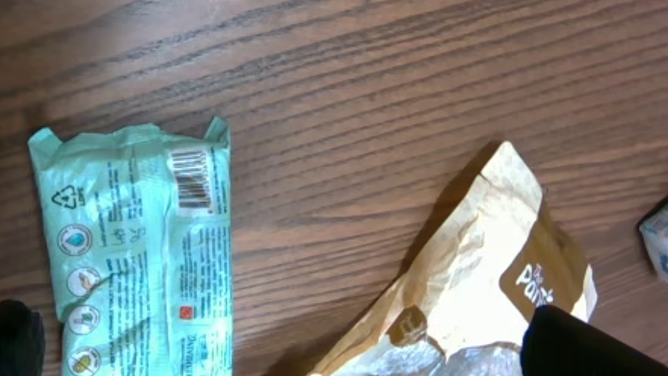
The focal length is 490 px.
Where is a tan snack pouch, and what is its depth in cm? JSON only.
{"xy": [423, 369], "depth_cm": 25.8}
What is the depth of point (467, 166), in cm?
27.1
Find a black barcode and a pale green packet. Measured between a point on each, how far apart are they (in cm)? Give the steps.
Black barcode: pixel (190, 159), depth: about 20.1 cm
Pale green packet: pixel (134, 184), depth: about 19.2 cm
Gap across the image: about 2.3 cm
Depth gap = 20.1 - 19.2 = 0.9 cm
Distance = sqrt(gap across the image^2 + depth gap^2) = sqrt(2.3^2 + 0.9^2) = 2.5 cm
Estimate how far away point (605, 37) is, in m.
0.280
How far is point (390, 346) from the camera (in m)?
0.256
